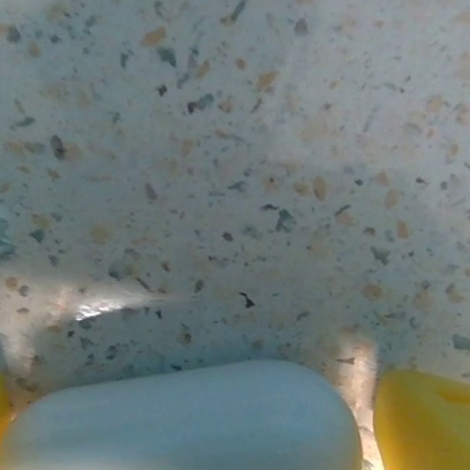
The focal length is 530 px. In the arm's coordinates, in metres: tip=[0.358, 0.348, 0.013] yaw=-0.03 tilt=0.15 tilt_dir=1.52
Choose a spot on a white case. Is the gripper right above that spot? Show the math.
White case: at (174, 439)
Going straight down, the gripper lands at: (190, 397)
Gap right in the picture ≈ -0.002 m
Gap up in the picture ≈ 0.004 m
Picture right, in the arm's axes = (cos(yaw), sin(yaw)) = (cos(-0.03), sin(-0.03)) = (1.000, -0.030)
Picture up, in the arm's axes = (-sin(yaw), cos(yaw)) = (0.030, 1.000)
Move = gap right × picture right + gap up × picture up = -0.002 × (1.000, -0.030) + 0.004 × (0.030, 1.000) = (-0.002, 0.004) m
New position = tip + move = (0.358, 0.348) + (-0.002, 0.004) = (0.356, 0.352) m
Distance to move = √((-0.002)² + 0.004²) = 0.004 m
Lined up (within 0.02 m)? 0.004 < 0.02, so yes
